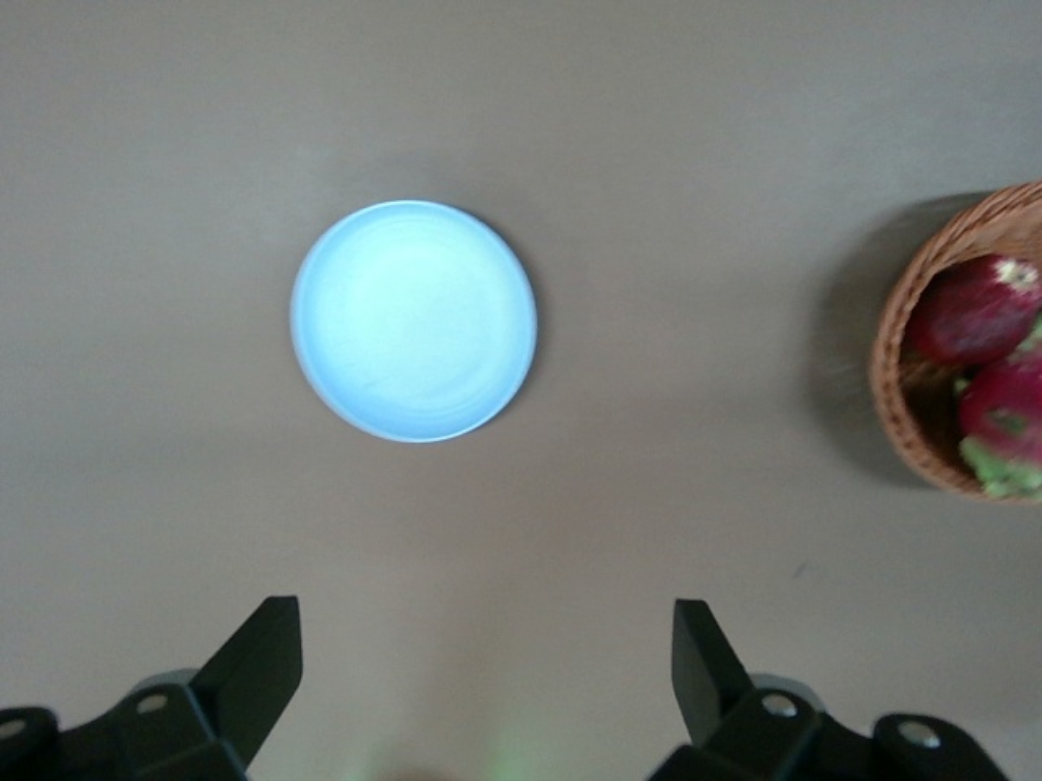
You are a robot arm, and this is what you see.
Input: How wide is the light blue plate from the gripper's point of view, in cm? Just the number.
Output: 20.2
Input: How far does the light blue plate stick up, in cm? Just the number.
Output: 2.2
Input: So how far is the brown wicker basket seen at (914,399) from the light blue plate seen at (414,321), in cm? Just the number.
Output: 42.3
